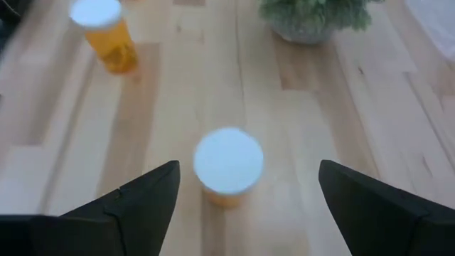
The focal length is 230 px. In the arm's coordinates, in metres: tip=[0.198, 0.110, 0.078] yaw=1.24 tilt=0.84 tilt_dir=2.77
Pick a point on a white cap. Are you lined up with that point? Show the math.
White cap: at (228, 163)
Going straight down, the gripper lands at: (240, 189)
Offset right in the image ≈ -0.007 m
Offset up in the image ≈ 0.019 m
Image right, in the arm's axes = (cos(yaw), sin(yaw)) = (cos(1.24), sin(1.24)) = (0.325, 0.946)
Image up, in the arm's axes = (-sin(yaw), cos(yaw)) = (-0.946, 0.325)
Move = offset right × image right + offset up × image up = -0.007 × (0.325, 0.946) + 0.019 × (-0.946, 0.325) = (-0.020, 0.000) m
Target = tip + move = (0.198, 0.110) + (-0.020, 0.000) = (0.178, 0.110) m
Length of the move = √((-0.020)² + 0.000²) = 0.02000 m
Lined up (within 0.02 m)? 0.02000 ≥ 0.02, so no
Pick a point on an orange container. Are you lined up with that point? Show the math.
Orange container: at (95, 14)
Going straight down, the gripper lands at: (240, 189)
Offset right in the image ≈ -0.132 m
Offset up in the image ≈ 0.159 m
Image right, in the arm's axes = (cos(yaw), sin(yaw)) = (cos(1.24), sin(1.24)) = (0.325, 0.946)
Image up, in the arm's axes = (-sin(yaw), cos(yaw)) = (-0.946, 0.325)
Move = offset right × image right + offset up × image up = -0.132 × (0.325, 0.946) + 0.159 × (-0.946, 0.325) = (-0.193, -0.073) m
Target = tip + move = (0.198, 0.110) + (-0.193, -0.073) = (0.005, 0.037) m
Length of the move = √((-0.193)² + (-0.073)²) = 0.206 m
Lined up (within 0.02 m)? 0.206 ≥ 0.02, so no
